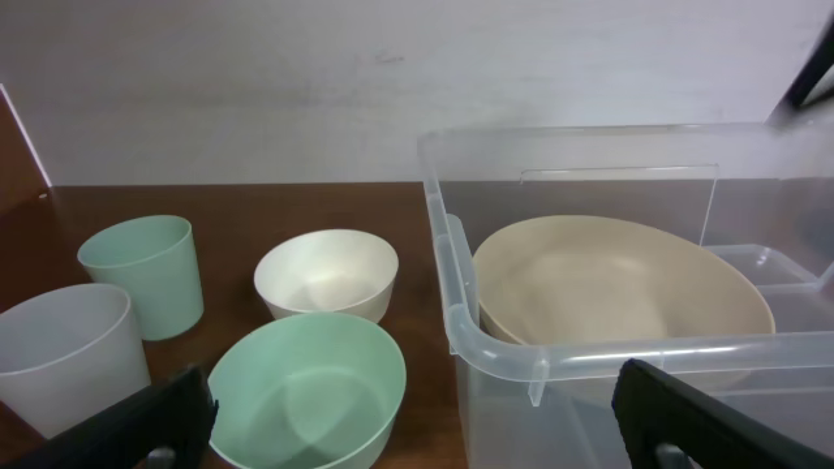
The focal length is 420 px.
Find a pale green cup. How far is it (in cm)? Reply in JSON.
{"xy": [146, 245], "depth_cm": 35.4}
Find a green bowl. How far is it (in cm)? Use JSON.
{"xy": [308, 379], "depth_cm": 30.6}
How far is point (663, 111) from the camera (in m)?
0.580
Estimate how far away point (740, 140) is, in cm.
38.6
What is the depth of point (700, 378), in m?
0.159
